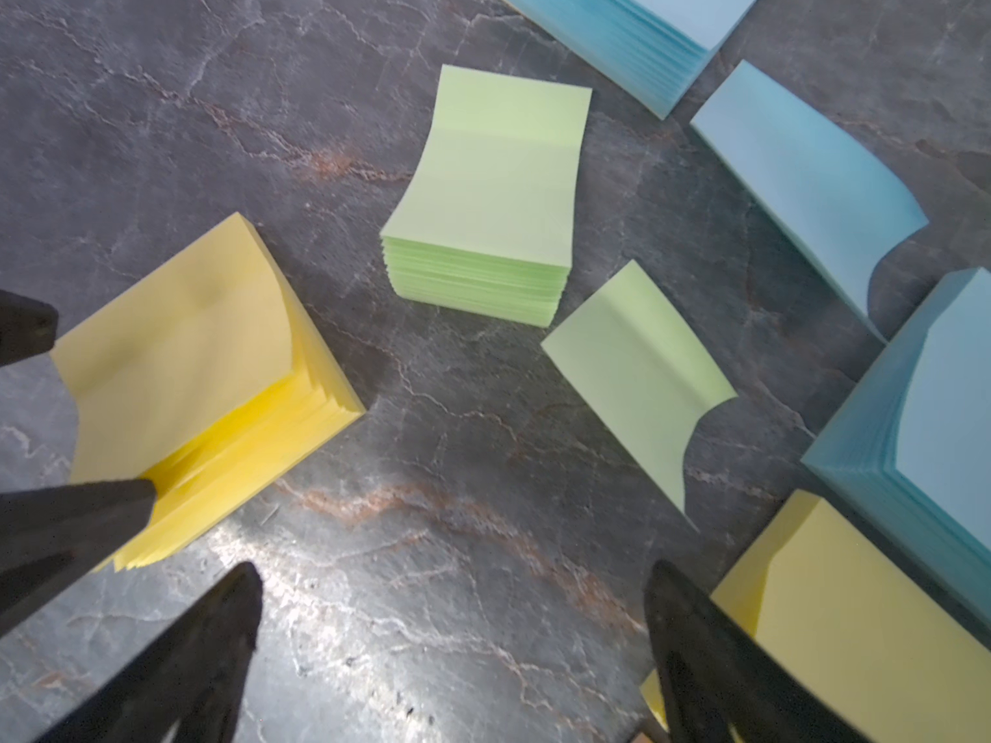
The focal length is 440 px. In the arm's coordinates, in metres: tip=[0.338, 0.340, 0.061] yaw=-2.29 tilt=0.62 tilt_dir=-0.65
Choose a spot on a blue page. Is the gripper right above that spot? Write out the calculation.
Blue page: pixel (845, 210)
Where the gripper would land: (458, 533)
Gap right in the image ≈ 0.125 m
Gap up in the image ≈ 0.097 m
Image right, in the arm's axes = (cos(yaw), sin(yaw)) = (cos(-2.29), sin(-2.29)) = (-0.659, -0.752)
Image up, in the arm's axes = (-sin(yaw), cos(yaw)) = (0.752, -0.659)
Move = gap right × image right + gap up × image up = 0.125 × (-0.659, -0.752) + 0.097 × (0.752, -0.659) = (-0.009, -0.158) m
New position = tip + move = (0.338, 0.340) + (-0.009, -0.158) = (0.329, 0.182) m
Distance to move = √((-0.009)² + (-0.158)²) = 0.158 m
Lined up (within 0.02 m)? 0.158 ≥ 0.02, so no
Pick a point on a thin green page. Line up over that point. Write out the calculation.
Thin green page: pixel (624, 348)
Where the gripper would land: (458, 533)
Gap right in the image ≈ 0.055 m
Gap up in the image ≈ 0.056 m
Image right, in the arm's axes = (cos(yaw), sin(yaw)) = (cos(-2.29), sin(-2.29)) = (-0.659, -0.752)
Image up, in the arm's axes = (-sin(yaw), cos(yaw)) = (0.752, -0.659)
Move = gap right × image right + gap up × image up = 0.055 × (-0.659, -0.752) + 0.056 × (0.752, -0.659) = (0.006, -0.078) m
New position = tip + move = (0.338, 0.340) + (0.006, -0.078) = (0.344, 0.262) m
Distance to move = √(0.006² + (-0.078)²) = 0.078 m
Lined up already (within 0.02 m)? 0.078 ≥ 0.02, so no
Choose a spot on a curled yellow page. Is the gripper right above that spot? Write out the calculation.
Curled yellow page: pixel (828, 606)
Where the gripper would land: (458, 533)
Gap right in the image ≈ 0.103 m
Gap up in the image ≈ -0.013 m
Image right, in the arm's axes = (cos(yaw), sin(yaw)) = (cos(-2.29), sin(-2.29)) = (-0.659, -0.752)
Image up, in the arm's axes = (-sin(yaw), cos(yaw)) = (0.752, -0.659)
Move = gap right × image right + gap up × image up = 0.103 × (-0.659, -0.752) + (-0.013) × (0.752, -0.659) = (-0.078, -0.069) m
New position = tip + move = (0.338, 0.340) + (-0.078, -0.069) = (0.260, 0.271) m
Distance to move = √((-0.078)² + (-0.069)²) = 0.104 m
Lined up (within 0.02 m)? 0.104 ≥ 0.02, so no
